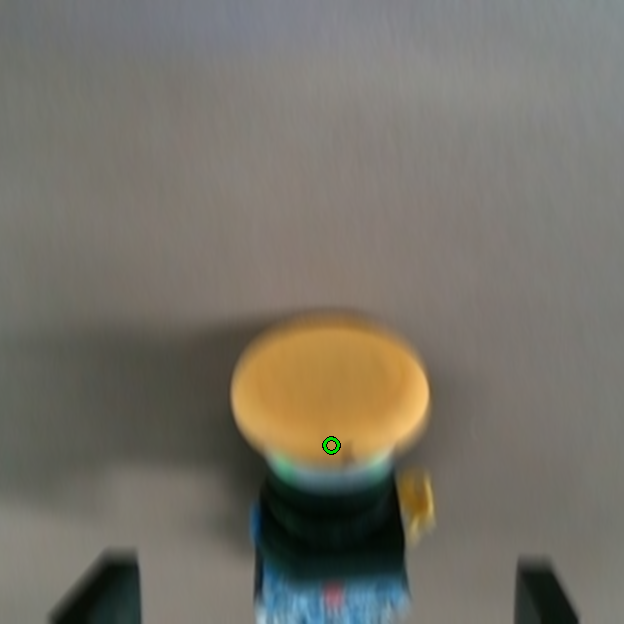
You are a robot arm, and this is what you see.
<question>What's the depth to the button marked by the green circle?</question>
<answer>Looks like 0.128 metres.</answer>
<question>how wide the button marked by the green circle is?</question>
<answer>The button marked by the green circle: about 0.039 metres.</answer>
